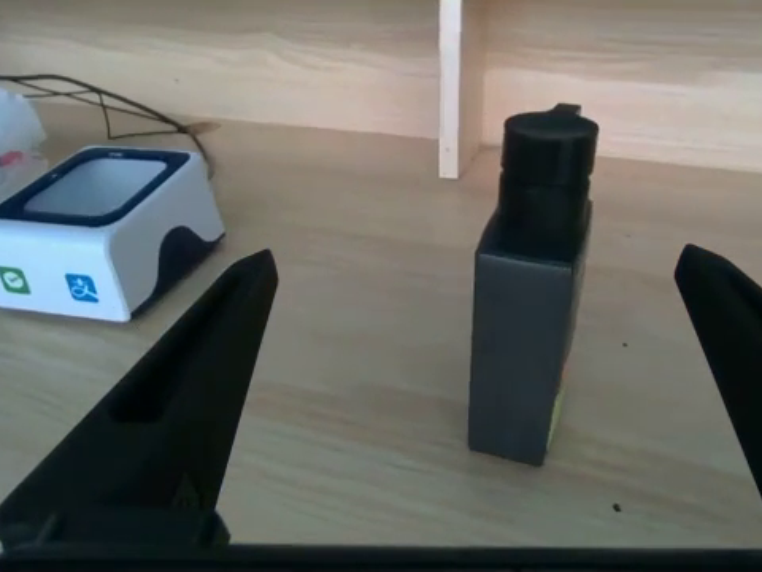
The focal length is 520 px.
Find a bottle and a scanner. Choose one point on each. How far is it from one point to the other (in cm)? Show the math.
Bottle: at (534, 353), depth ≈ 20.0 cm
Scanner: at (88, 250), depth ≈ 29.2 cm
Offset in the image plane ≈ 24.1 cm
Depth offset = 29.2 − 20.0 = 9.2 cm
Straight-line distance = √(offset in the image plane² + depth offset²) = √(24.1² + 9.2²) = 25.8 cm
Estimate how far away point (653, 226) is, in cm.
41.1
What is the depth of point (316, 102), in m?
0.60
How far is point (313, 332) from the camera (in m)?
0.34
